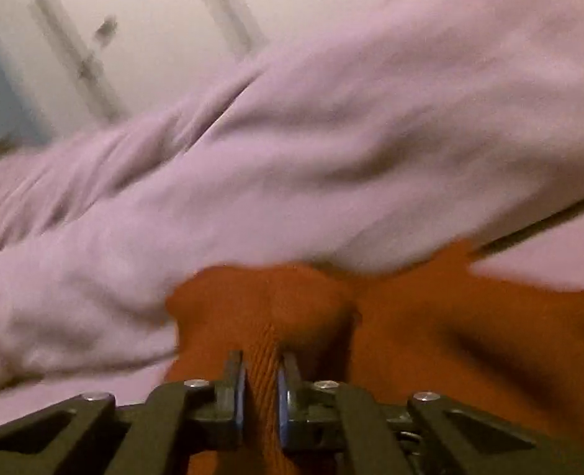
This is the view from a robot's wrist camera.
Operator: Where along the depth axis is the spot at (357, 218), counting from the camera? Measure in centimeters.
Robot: I'd estimate 32.3 centimeters.
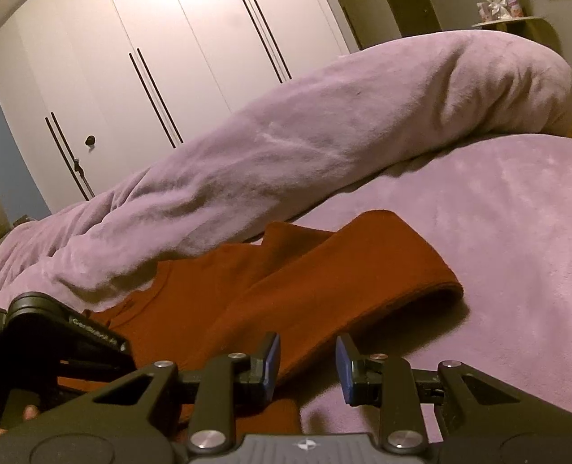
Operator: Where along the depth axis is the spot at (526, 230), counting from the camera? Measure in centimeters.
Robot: I'd estimate 21.5 centimeters.
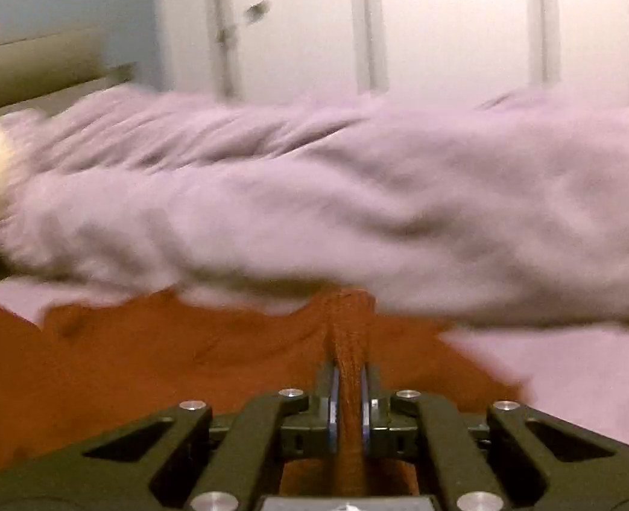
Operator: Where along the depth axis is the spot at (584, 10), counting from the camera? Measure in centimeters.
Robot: I'd estimate 147.2 centimeters.
